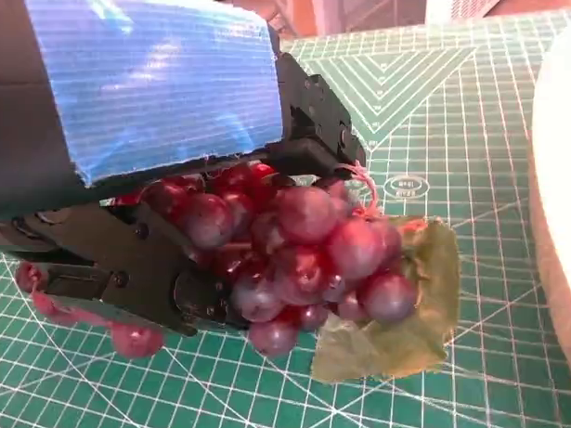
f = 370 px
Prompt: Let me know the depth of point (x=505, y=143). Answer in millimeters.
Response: 196 mm

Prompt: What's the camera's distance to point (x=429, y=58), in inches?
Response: 10.7 in

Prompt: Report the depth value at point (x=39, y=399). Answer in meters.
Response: 0.149 m

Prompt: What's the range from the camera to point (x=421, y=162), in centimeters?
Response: 20.0 cm

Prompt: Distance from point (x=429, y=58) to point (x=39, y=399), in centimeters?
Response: 31.1 cm

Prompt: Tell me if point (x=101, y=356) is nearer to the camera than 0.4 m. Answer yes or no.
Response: yes

